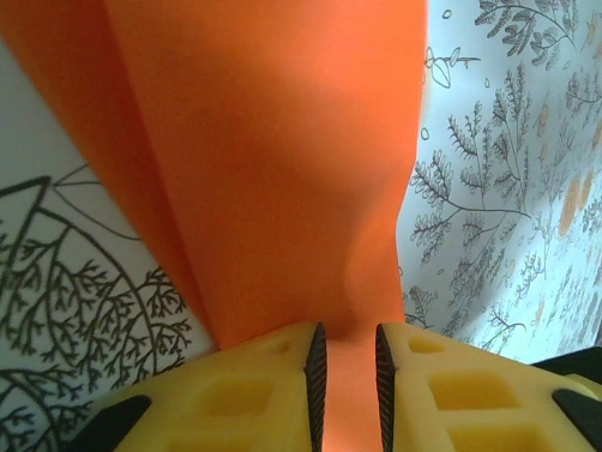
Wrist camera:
Along the gripper's own axes, the sheet @ (266, 100) is offset from the fingertips by 1.4 centimetres left, 5.0 centimetres up and 0.2 centimetres forward.
